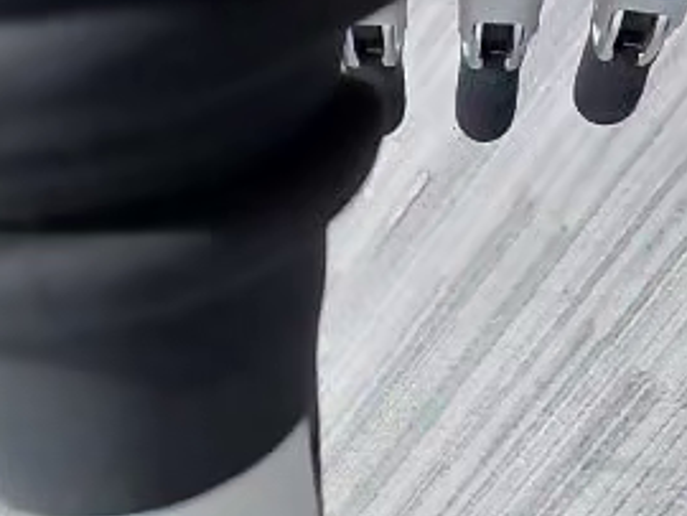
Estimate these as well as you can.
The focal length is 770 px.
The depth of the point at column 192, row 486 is 3.0 inches.
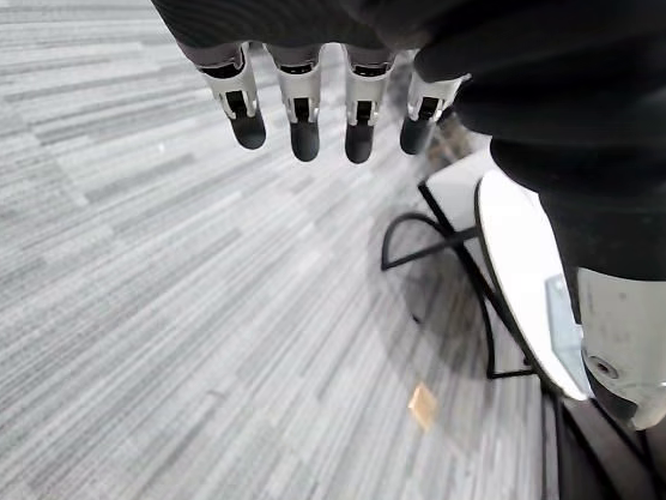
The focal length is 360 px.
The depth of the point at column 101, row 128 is 26.3 inches.
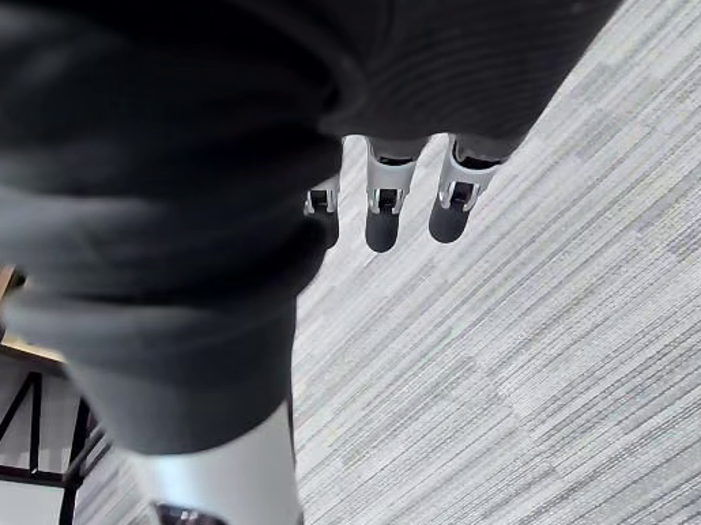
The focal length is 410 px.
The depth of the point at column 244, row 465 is 2.9 inches.
